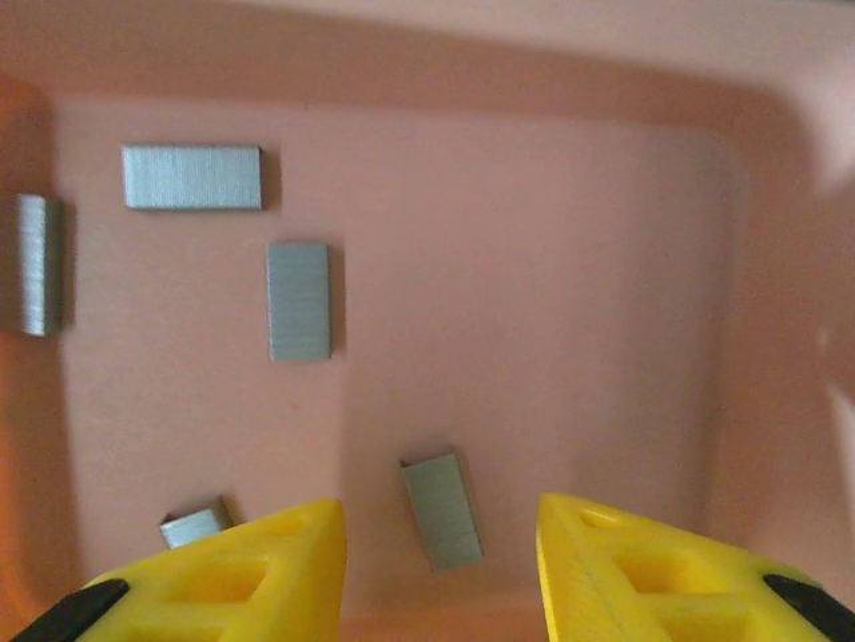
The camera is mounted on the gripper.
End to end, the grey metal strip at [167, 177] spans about 1 inch.
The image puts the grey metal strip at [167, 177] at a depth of 4 inches.
